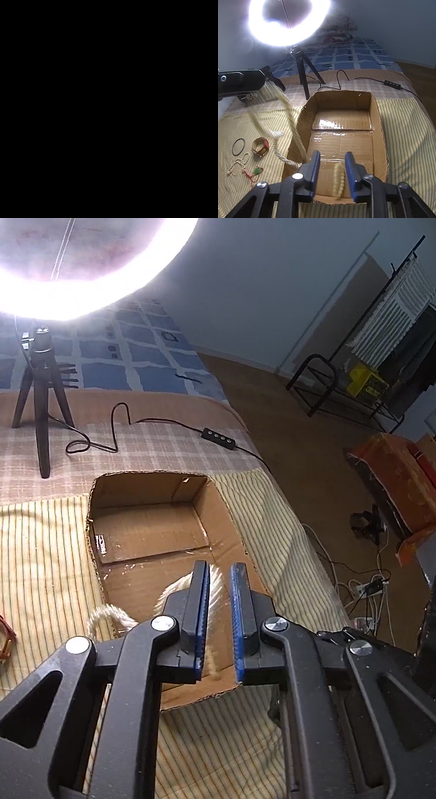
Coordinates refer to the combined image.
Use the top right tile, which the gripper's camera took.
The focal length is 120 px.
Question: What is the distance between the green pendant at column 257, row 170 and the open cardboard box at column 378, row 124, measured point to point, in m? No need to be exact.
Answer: Straight line: 0.32 meters.

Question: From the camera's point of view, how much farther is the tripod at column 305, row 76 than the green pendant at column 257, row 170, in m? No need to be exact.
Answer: 0.17 meters, approximately.

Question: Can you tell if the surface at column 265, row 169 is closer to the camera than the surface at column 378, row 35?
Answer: Yes.

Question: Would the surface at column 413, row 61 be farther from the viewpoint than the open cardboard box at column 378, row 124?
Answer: Yes.

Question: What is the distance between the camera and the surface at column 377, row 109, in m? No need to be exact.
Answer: I'd estimate 0.25 meters.

